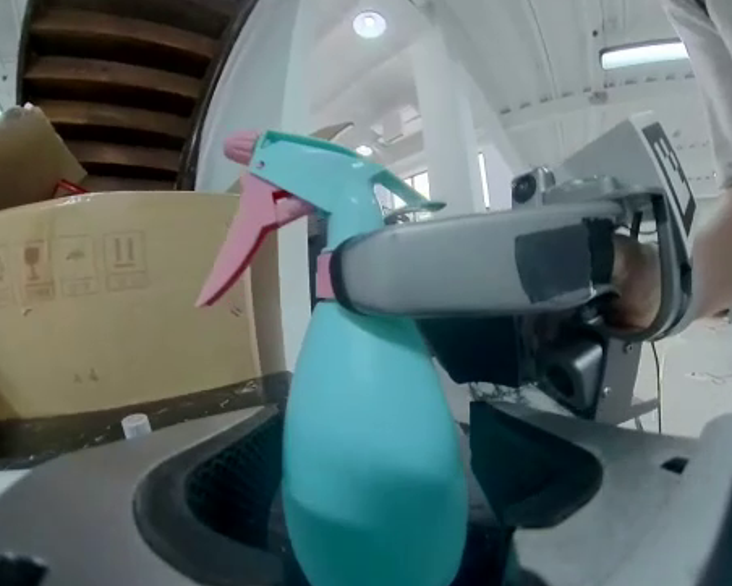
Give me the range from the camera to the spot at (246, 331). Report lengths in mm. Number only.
352
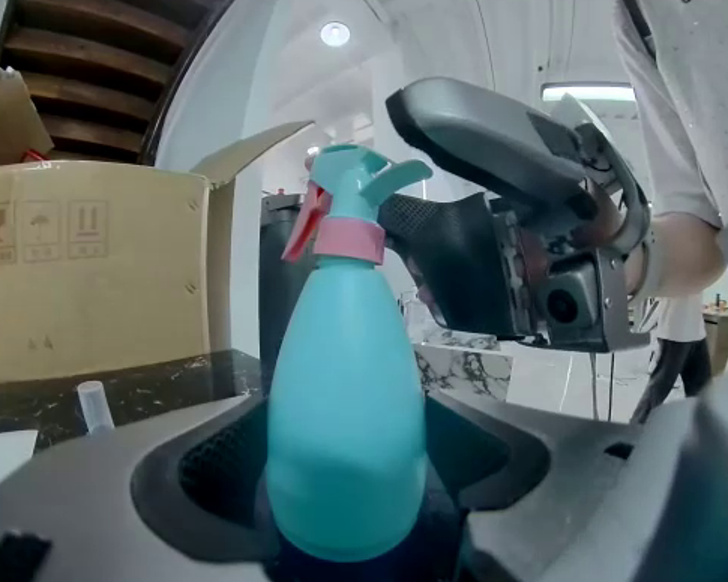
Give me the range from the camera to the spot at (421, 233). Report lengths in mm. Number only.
133
